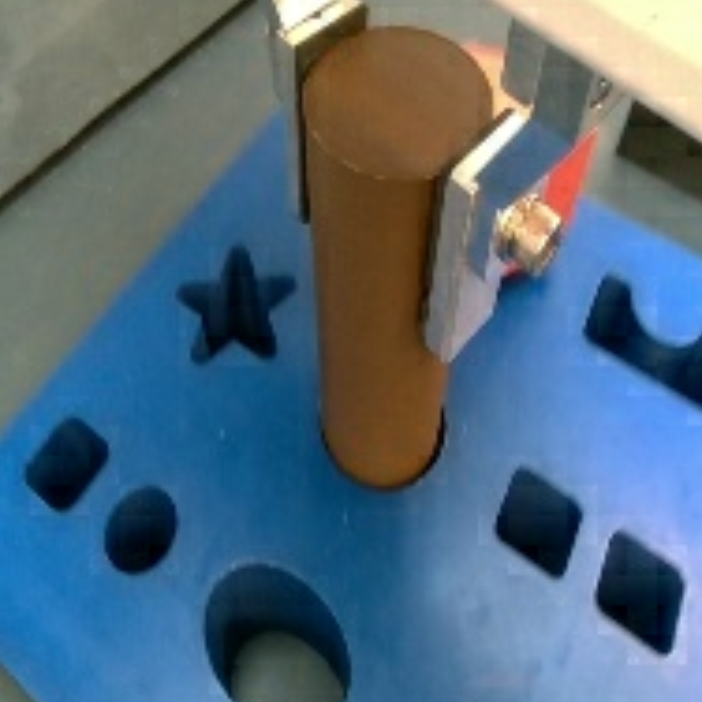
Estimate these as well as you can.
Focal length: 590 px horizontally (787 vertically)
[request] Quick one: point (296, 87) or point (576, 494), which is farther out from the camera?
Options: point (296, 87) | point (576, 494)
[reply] point (576, 494)
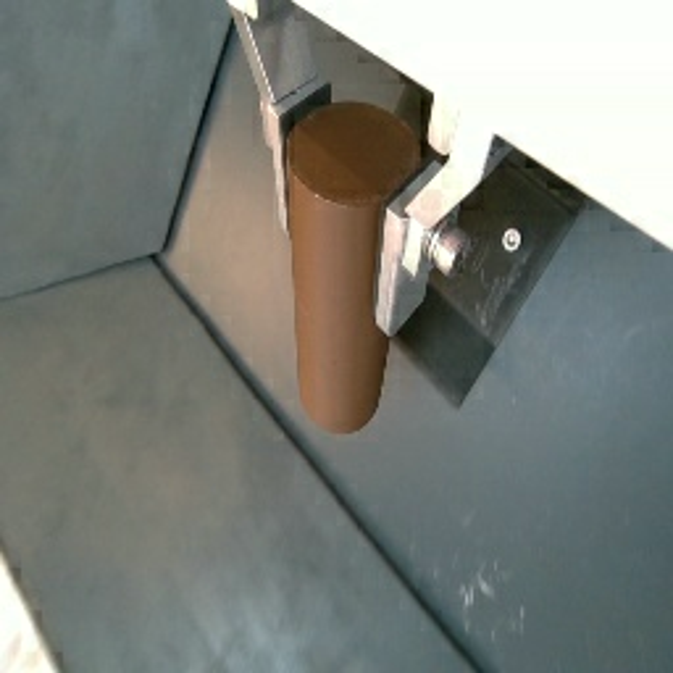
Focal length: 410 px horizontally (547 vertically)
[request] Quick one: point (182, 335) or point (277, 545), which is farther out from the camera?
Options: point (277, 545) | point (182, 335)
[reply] point (182, 335)
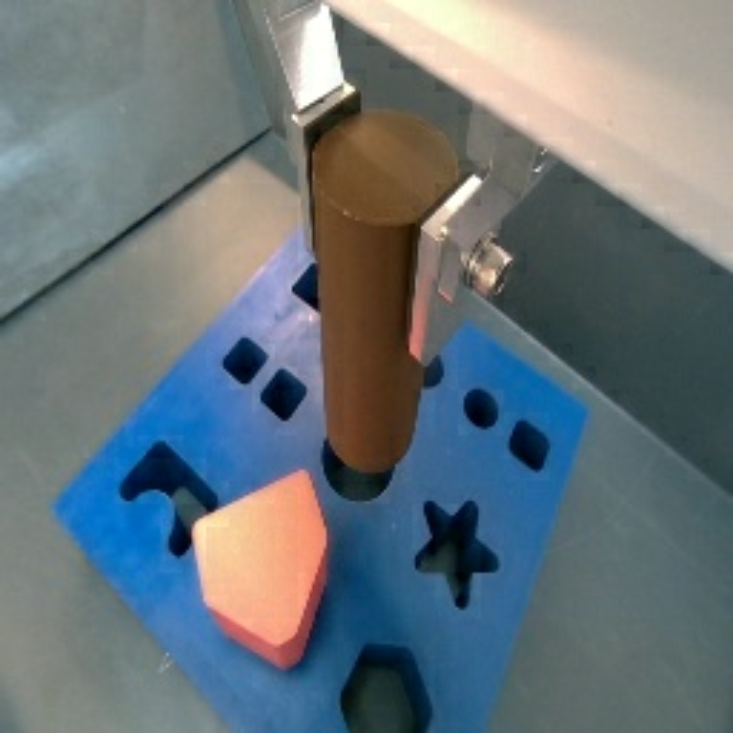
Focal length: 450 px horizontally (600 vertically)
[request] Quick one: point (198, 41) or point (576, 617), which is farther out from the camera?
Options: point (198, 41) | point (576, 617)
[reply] point (198, 41)
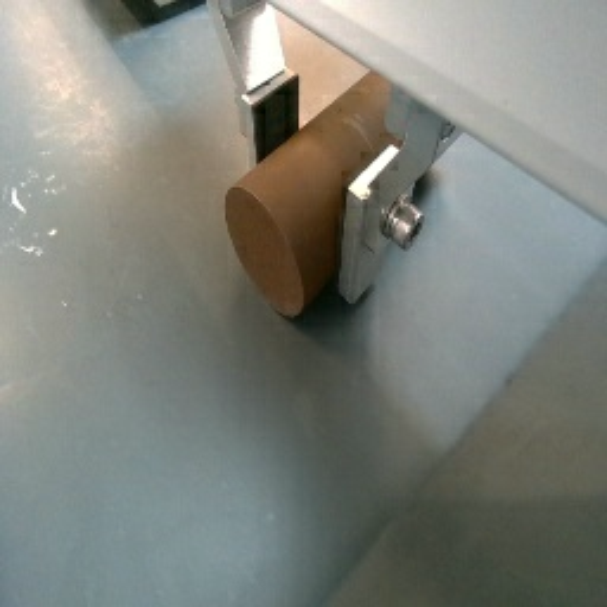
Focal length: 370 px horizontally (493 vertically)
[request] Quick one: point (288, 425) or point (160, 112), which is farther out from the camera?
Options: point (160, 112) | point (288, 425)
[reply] point (160, 112)
